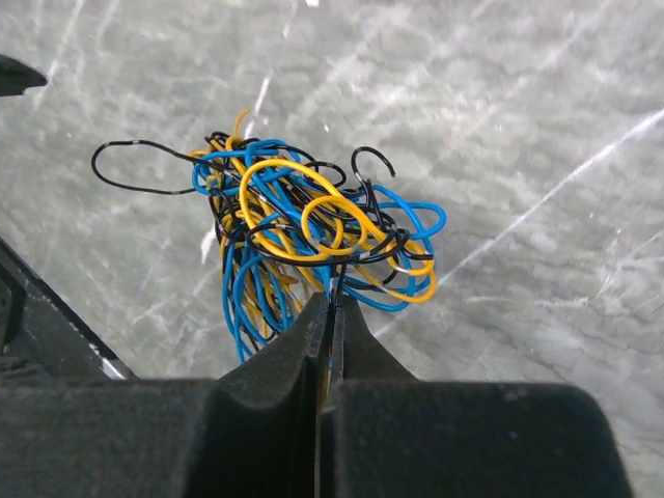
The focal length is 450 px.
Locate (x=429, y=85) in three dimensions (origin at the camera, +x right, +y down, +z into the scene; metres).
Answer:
(0.041, -0.069, 0.187)

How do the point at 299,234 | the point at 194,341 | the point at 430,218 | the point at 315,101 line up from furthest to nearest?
the point at 194,341, the point at 315,101, the point at 430,218, the point at 299,234

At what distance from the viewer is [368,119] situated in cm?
20.3

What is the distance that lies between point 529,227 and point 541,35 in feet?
0.236

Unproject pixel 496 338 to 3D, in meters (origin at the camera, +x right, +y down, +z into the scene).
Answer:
(0.068, 0.037, 0.183)

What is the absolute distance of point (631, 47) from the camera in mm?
149

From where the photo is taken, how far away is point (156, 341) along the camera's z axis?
0.966 feet

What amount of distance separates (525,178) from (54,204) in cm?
32.6

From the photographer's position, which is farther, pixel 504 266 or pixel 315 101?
pixel 315 101

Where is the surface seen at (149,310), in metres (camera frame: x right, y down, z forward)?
(-0.117, 0.040, 0.295)

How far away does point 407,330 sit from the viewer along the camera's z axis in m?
0.203

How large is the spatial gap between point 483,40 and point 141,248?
232 mm

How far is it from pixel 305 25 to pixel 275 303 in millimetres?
136

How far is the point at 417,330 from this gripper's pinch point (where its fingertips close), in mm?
66

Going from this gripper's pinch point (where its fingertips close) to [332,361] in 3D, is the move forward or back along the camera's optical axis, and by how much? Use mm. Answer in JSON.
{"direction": "back", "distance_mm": 61}

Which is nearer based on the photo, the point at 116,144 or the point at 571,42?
the point at 571,42

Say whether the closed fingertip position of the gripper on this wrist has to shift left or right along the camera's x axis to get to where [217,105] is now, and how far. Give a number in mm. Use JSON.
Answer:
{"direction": "left", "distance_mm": 63}

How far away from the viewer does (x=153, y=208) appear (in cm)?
28.3

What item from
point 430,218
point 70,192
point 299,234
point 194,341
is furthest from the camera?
point 70,192

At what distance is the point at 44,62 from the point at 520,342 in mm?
362

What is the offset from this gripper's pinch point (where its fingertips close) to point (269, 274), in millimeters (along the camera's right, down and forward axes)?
(-23, -9, 12)

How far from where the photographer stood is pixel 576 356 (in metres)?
0.168

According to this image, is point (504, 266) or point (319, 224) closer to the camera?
point (319, 224)

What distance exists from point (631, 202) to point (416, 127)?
87 millimetres

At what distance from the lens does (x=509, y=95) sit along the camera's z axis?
171mm

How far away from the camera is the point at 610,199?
15.7 centimetres

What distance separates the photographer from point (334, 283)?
5.67 inches
